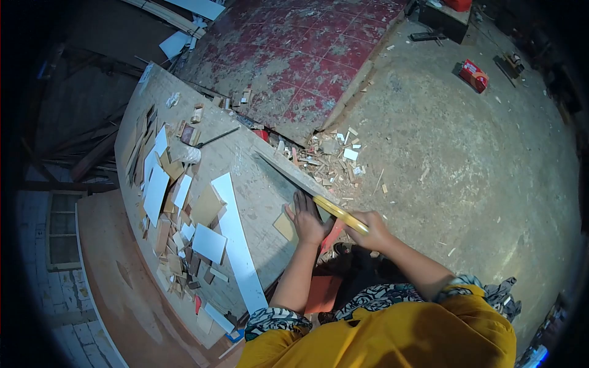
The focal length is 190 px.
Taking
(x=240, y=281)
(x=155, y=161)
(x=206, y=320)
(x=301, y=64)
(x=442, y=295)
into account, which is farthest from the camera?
(x=301, y=64)

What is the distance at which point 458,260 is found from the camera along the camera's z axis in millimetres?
920

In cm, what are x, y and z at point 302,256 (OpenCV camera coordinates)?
(-0.5, 16.1, 44.2)

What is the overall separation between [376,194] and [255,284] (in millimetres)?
897

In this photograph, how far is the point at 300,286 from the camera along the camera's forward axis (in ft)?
1.282

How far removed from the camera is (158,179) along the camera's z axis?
674mm

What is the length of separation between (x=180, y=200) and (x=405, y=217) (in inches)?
49.21

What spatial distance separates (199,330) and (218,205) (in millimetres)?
764

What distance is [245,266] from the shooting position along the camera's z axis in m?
0.592

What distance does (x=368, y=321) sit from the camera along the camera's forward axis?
26.4 centimetres

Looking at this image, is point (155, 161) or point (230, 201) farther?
point (155, 161)

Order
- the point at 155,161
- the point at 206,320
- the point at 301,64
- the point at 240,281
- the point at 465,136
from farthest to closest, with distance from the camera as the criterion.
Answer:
1. the point at 301,64
2. the point at 465,136
3. the point at 155,161
4. the point at 206,320
5. the point at 240,281

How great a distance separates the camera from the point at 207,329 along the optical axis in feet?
2.199

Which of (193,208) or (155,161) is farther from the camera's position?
(155,161)

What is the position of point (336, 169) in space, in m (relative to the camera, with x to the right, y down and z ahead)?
(0.205, -0.136, 1.214)

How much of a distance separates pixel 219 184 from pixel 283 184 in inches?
10.27

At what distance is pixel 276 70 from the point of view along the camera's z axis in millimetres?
1263

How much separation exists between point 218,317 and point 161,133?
1001 mm

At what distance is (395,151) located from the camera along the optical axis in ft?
3.608

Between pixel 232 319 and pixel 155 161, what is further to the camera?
pixel 155 161

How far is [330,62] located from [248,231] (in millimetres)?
1236

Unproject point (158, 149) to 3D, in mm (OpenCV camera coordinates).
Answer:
(-816, -231, 803)

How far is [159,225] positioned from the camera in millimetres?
650
